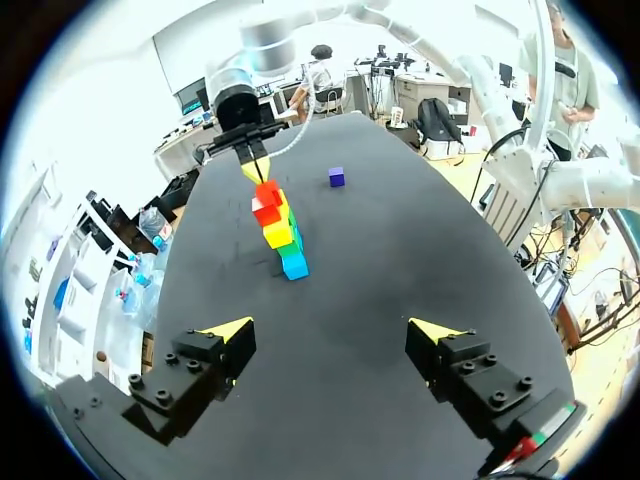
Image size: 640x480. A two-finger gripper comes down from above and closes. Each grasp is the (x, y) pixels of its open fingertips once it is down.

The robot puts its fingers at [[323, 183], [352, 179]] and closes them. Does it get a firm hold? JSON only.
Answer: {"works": true}

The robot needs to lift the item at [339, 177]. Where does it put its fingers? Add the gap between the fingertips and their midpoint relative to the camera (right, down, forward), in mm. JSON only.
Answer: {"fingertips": [[326, 182], [349, 179]], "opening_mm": 50, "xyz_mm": [18, -140, 446]}

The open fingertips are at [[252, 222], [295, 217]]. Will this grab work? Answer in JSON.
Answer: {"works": true}

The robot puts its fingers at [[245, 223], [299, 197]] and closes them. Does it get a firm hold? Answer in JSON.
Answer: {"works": true}

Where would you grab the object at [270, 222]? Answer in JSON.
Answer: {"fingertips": [[253, 222], [289, 209]]}

